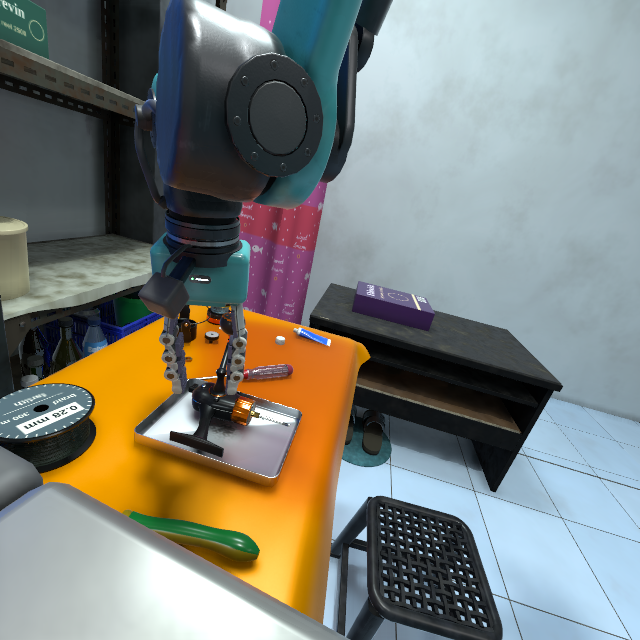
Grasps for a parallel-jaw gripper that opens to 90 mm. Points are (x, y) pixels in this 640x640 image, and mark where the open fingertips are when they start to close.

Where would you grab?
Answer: [[201, 332], [222, 347]]

